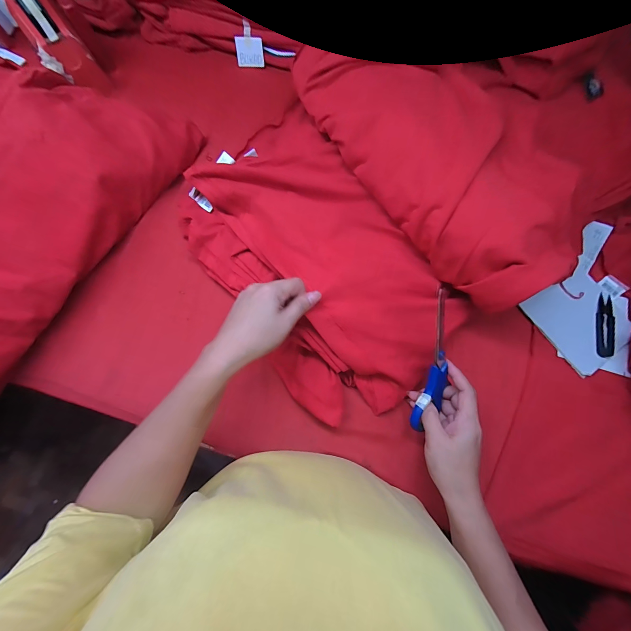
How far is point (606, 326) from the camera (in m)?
0.403
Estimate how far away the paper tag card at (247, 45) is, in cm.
52.5
